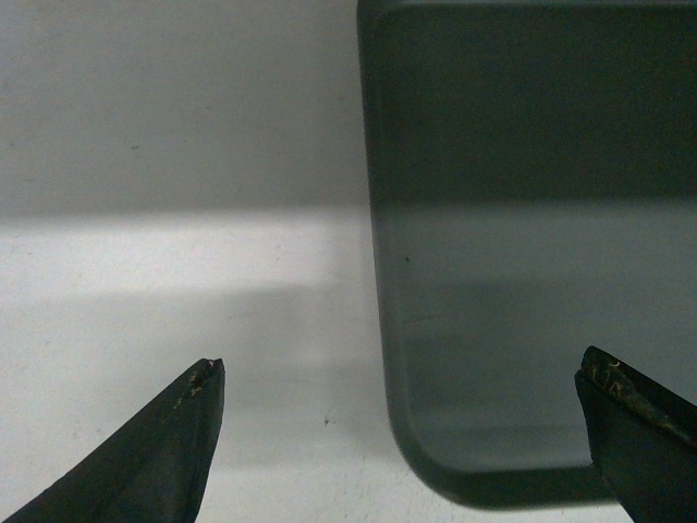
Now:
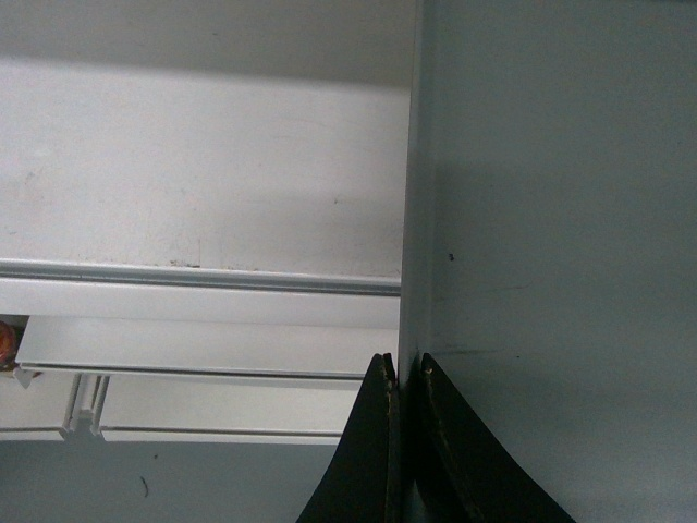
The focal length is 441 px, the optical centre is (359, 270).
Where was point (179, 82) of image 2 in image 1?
[26, 228]
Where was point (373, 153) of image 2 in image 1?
[339, 321]
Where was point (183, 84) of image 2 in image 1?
[33, 231]
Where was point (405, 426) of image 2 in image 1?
on the gripper
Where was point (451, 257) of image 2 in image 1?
moved
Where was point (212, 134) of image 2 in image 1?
[83, 319]
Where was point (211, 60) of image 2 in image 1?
[78, 181]
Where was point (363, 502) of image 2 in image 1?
on the gripper
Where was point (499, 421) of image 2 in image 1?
moved
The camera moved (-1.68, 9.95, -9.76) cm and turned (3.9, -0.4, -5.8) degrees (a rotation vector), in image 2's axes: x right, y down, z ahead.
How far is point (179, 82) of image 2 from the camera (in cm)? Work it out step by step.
Match in image 1: (26, 228)
Lens distortion: small
With the camera's turn undone = (26, 228) rotated by (-3.9, 0.4, 5.8) degrees = (37, 225)
Disparity in y = 225 − 82 = 143 px
Pixels from centre = 225 − 270 = -45 px
Depth = (focal length × move down − pixels from centre × move ahead) ÷ disparity = (441 × 9.95 − (-45) × (-9.76)) ÷ 143 = (4387.95 − 439.2) ÷ 143 = 3948.75 ÷ 143 = 27.6 cm
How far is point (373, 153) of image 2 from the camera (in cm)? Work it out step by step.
Match in image 1: (339, 321)
Lens distortion: small
With the camera's turn undone = (339, 321) rotated by (-3.9, 0.4, 5.8) degrees = (335, 349)
Disparity in y = 349 − 153 = 196 px
Pixels from centre = 349 − 270 = 79 px
Depth = (focal length × move down − pixels from centre × move ahead) ÷ disparity = (441 × 9.95 − 79 × (-9.76)) ÷ 196 = (4387.95 − (-771.04)) ÷ 196 = 5158.99 ÷ 196 = 26.3 cm
